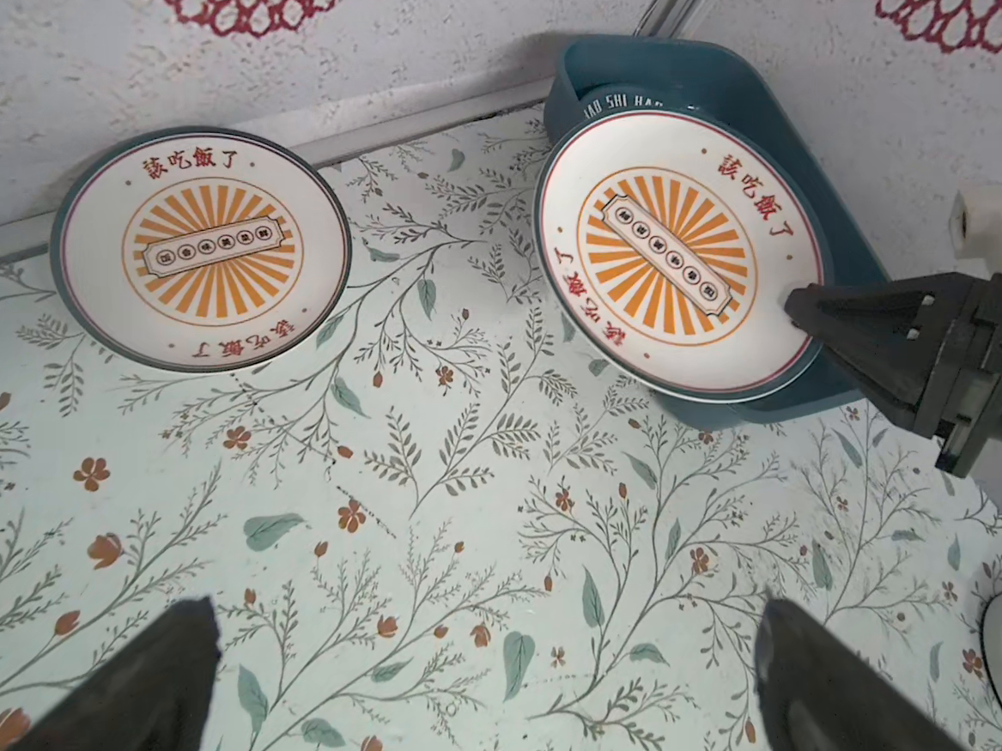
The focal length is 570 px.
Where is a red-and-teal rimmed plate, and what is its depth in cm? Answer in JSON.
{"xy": [678, 229], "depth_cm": 34.4}
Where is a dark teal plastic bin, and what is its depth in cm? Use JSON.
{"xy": [695, 75], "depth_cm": 59.1}
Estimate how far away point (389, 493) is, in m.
0.359
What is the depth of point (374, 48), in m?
0.468
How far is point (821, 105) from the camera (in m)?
0.586
